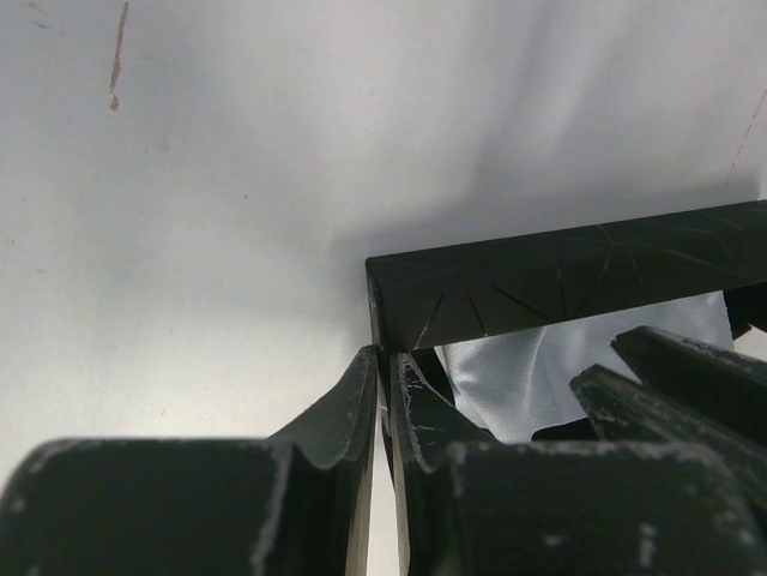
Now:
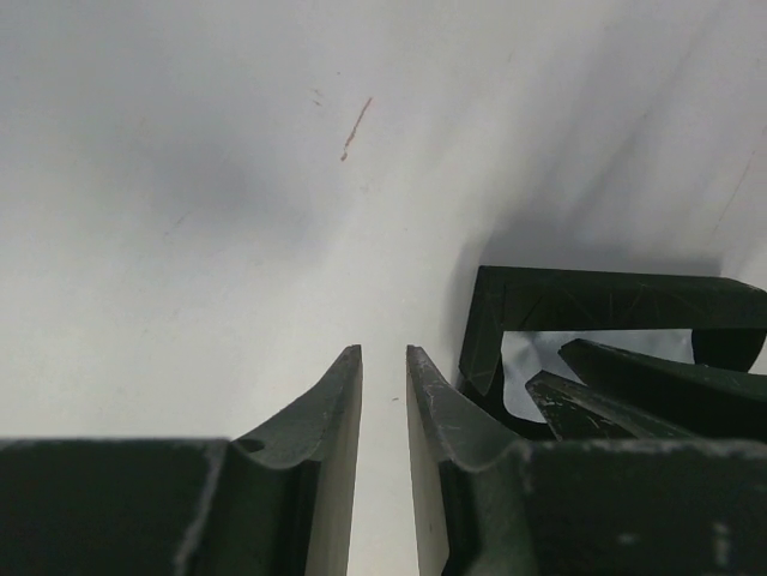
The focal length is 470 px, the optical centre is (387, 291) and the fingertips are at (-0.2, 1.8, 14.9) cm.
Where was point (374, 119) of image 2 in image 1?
[145, 39]
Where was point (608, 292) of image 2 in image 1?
[554, 267]
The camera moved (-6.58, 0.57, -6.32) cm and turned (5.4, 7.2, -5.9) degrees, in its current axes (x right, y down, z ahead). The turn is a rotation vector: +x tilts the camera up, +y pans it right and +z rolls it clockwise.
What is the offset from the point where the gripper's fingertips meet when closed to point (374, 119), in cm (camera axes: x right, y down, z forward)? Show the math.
Match in image 1: (145, 39)
Lens distortion: small
Corrected for the turn = (145, 39) rotated by (-5.4, -7.2, 5.9) degrees = (106, 51)
Shift in x = 106 - 374 = -268 px
Pixels from centre = 106 - 387 = -281 px
Depth = (focal length · move right - pixels from centre · move ahead) / shift = (470 · (-6.58) - (-281) · (-6.32)) / (-268) = (-3092.6 - 1775.92) / (-268) = -4868.52 / (-268) = 18.2 cm
Right of the camera = (x - centre x) · depth / focal length = (374 - 387) · 18.2 / 470 = -0.5 cm
Down from the camera = (y - centre y) · depth / focal length = (119 - 291) · 18.2 / 470 = -6.7 cm
Offset = (right, down, depth) - fingertips = (-0.5, -6.7, 18.2) - (-0.2, 1.8, 14.9) = (-0.3, -8.5, 3.3) cm
Between the fingers? no
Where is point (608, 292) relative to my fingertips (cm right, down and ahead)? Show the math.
Match in image 1: (554, 267)
Lens distortion: small
Corrected for the turn = (554, 267) rotated by (-5.4, -7.2, 5.9) degrees = (489, 325)
Shift in x = 489 - 608 = -119 px
Pixels from centre = 489 - 387 = 102 px
Depth = (focal length · move right - pixels from centre · move ahead) / shift = (470 · (-6.58) - 102 · (-6.32)) / (-119) = (-3092.6 - (-644.64)) / (-119) = -2447.96 / (-119) = 20.6 cm
Right of the camera = (x - centre x) · depth / focal length = (608 - 387) · 20.6 / 470 = 9.7 cm
Down from the camera = (y - centre y) · depth / focal length = (292 - 291) · 20.6 / 470 = 0.0 cm
Offset = (right, down, depth) - fingertips = (9.7, 0.0, 20.6) - (-0.2, 1.8, 14.9) = (9.9, -1.8, 5.7) cm
Between the fingers? no
